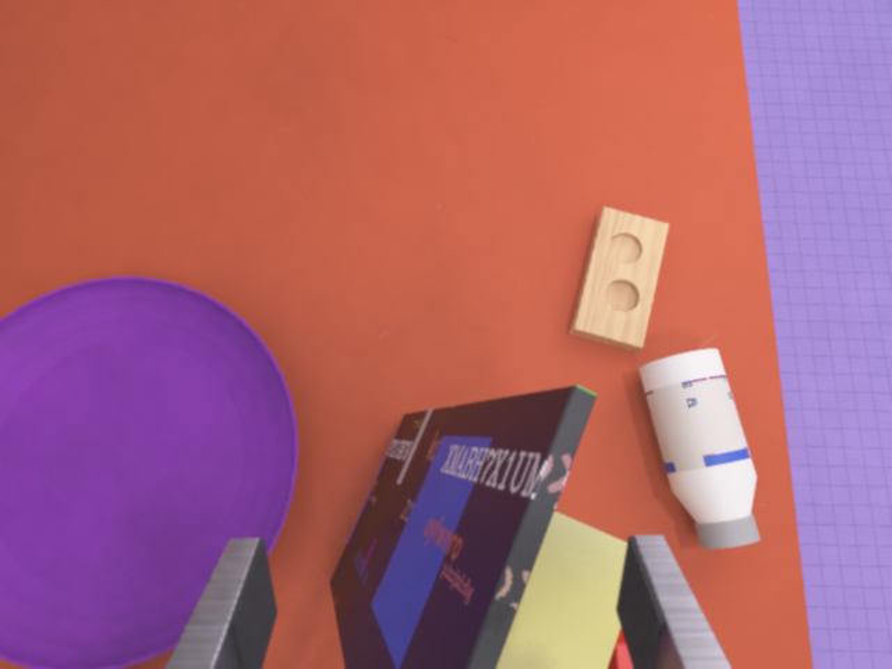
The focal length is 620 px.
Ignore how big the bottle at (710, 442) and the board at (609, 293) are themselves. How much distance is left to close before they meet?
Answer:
roughly 0.012 m
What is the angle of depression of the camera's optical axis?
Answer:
roughly 76°
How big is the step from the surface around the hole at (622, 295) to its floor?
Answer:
roughly 0.007 m
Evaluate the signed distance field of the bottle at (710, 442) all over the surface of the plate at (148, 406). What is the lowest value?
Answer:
roughly 0.201 m
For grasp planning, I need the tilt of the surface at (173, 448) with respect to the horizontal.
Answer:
roughly 0°
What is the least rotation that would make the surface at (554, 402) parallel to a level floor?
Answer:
roughly 77°
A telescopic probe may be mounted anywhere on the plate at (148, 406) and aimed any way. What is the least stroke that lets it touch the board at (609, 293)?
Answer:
roughly 0.172 m
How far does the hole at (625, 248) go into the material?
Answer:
roughly 0.005 m
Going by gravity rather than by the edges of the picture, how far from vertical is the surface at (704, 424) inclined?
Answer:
roughly 77°
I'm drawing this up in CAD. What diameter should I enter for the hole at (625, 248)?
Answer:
roughly 0.021 m
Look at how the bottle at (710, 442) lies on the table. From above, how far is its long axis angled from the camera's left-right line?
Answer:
roughly 79°
